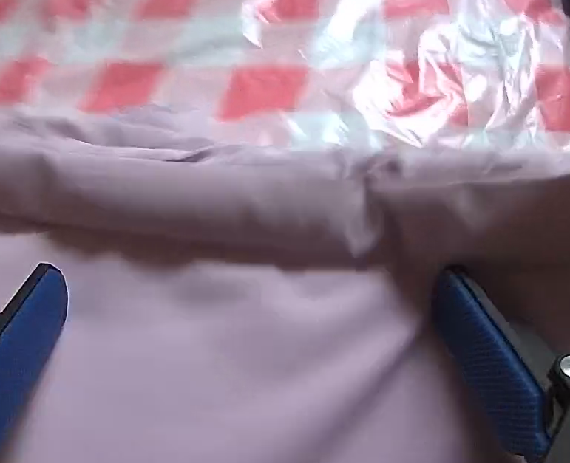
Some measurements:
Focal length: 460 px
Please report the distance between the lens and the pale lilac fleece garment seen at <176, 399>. Roughly 10.4 centimeters.
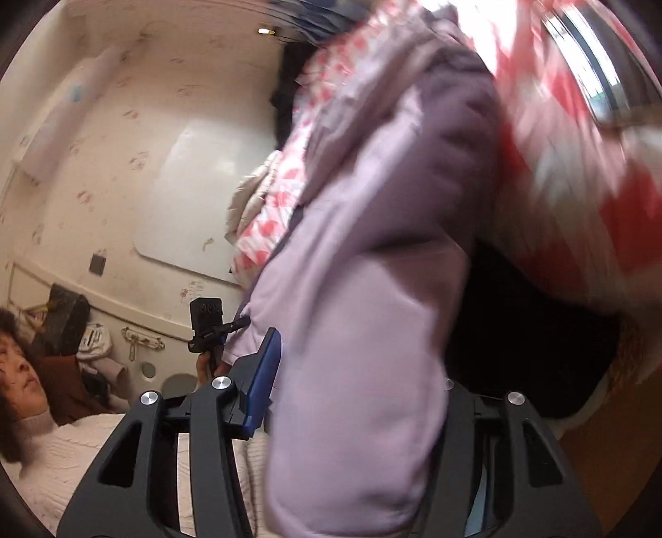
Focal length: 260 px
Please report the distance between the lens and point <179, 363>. Roughly 105.5 centimeters.
